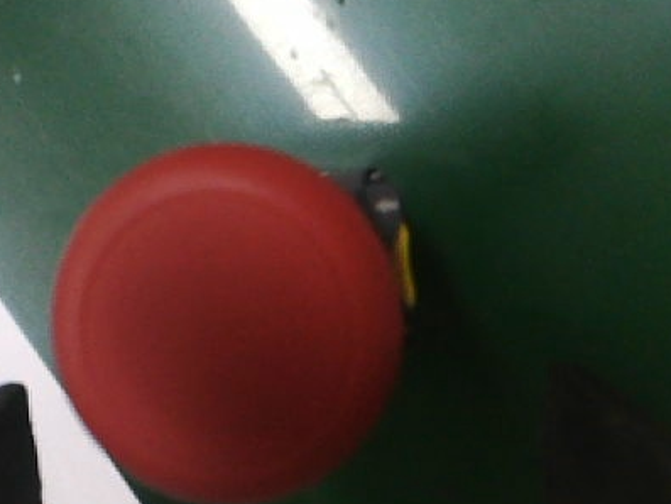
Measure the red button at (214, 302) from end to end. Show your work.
True span: about 4.1 cm
Edge pixels: (132, 173), (323, 474)
Span in the image = sqrt((323 - 132)^2 + (474 - 173)^2) = 356 px
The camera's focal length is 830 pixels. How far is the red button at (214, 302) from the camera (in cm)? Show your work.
Distance from the camera = focal length * true span / span in the image = 830 * 4.1 / 356 = 9.6 cm
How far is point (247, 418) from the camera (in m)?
0.094
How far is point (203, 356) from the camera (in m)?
0.095
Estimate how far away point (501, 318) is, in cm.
15.4
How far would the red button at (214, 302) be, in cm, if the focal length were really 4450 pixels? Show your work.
Distance from the camera = focal length * true span / span in the image = 4450 * 4.1 / 356 = 51.2 cm
